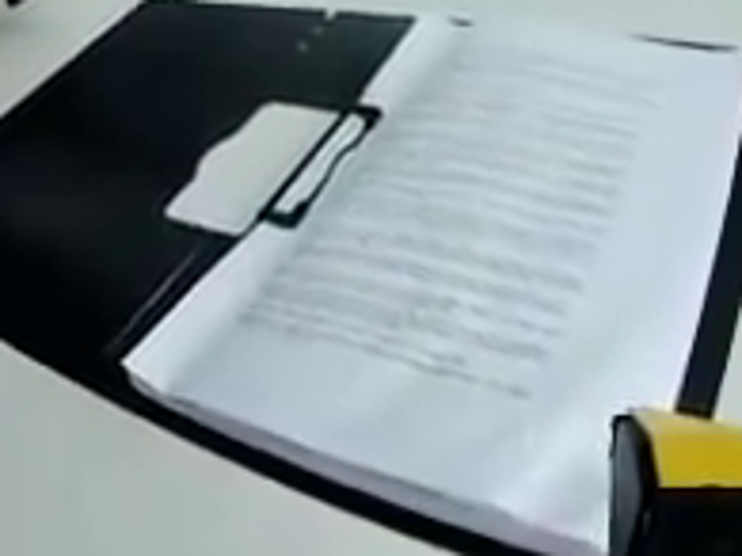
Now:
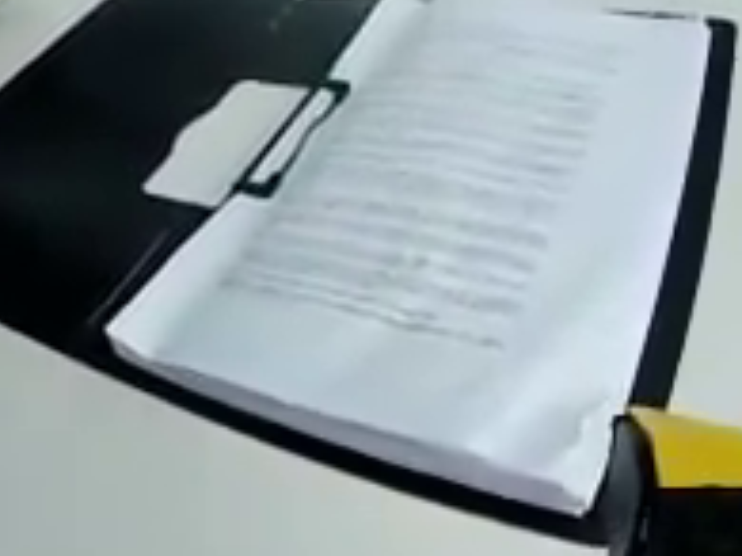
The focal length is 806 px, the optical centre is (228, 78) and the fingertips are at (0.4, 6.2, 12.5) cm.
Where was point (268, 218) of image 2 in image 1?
[292, 251]
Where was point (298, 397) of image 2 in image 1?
[319, 441]
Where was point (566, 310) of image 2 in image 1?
[597, 358]
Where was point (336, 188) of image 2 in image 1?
[364, 221]
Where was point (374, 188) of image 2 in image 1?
[403, 222]
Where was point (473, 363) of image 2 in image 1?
[501, 412]
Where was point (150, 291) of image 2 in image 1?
[169, 323]
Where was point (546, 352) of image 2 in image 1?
[575, 402]
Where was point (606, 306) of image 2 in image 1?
[639, 353]
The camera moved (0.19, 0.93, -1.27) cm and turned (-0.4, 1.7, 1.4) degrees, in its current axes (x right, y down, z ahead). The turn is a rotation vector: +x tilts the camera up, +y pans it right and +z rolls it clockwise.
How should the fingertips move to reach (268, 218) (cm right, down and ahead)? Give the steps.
In image 1: (292, 251)
Lens distortion: small
Corrected for the turn = (292, 251) rotated by (0.4, -1.7, -1.4) degrees = (272, 243)
Parallax in y = 243 - 218 = 25 px
Pixels from centre = 243 - 78 = 165 px
Depth = (focal length · move down - pixels from centre · move ahead) / parallax = (806 · 0.93 - 165 · (-1.27)) / 25 = (749.58 - (-209.55)) / 25 = 959.13 / 25 = 38.4 cm
Right of the camera = (x - centre x) · depth / focal length = (268 - 228) · 38.4 / 806 = 1.9 cm
Down from the camera = (y - centre y) · depth / focal length = (218 - 78) · 38.4 / 806 = 6.7 cm
Offset = (right, down, depth) - fingertips = (1.9, 6.7, 38.4) - (0.4, 6.2, 12.5) = (1.5, 0.5, 25.9) cm
Between the fingers? no
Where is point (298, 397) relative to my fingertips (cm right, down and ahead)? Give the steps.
In image 1: (319, 441)
Lens distortion: too large to triangulate
Estimated depth ≈ 28.8 cm
Right of the camera ≈ 2.7 cm
Down from the camera ≈ 12.1 cm
Offset = (right, down, depth) - fingertips = (2.7, 12.1, 28.8) - (0.4, 6.2, 12.5) = (2.3, 5.9, 16.3) cm
Between the fingers? no
